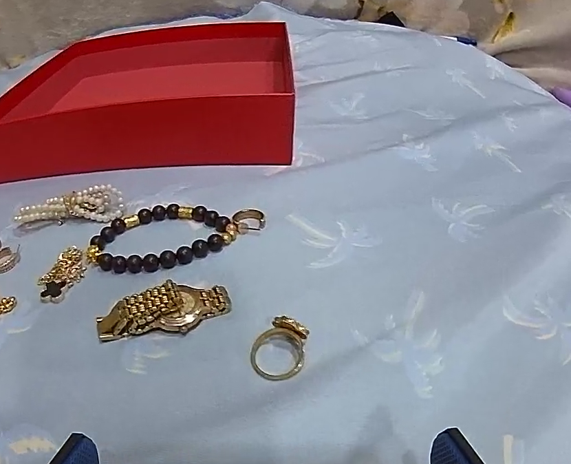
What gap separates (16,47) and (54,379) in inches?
25.00

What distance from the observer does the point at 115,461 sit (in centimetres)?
11.7

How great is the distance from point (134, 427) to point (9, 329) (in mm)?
84

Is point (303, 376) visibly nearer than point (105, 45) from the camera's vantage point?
Yes

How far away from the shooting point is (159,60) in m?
0.45

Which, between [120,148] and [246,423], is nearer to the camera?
[246,423]

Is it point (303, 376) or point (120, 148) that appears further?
point (120, 148)

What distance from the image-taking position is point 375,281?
192mm

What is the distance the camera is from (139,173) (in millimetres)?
269

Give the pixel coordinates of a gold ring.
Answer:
[278,351]

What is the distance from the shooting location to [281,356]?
0.514 ft

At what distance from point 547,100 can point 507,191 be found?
31.8cm

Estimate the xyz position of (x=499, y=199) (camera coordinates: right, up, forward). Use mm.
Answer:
(144, 28, 263)

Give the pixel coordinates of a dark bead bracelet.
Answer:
(164,239)

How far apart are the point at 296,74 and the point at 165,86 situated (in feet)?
0.44

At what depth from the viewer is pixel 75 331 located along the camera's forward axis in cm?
16.3

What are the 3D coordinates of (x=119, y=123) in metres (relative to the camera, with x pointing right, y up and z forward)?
(-0.103, 0.073, 0.251)

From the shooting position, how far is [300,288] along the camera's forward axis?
7.36 inches

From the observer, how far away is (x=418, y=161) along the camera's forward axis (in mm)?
291

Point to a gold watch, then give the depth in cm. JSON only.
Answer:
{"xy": [164, 310], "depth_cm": 16.5}
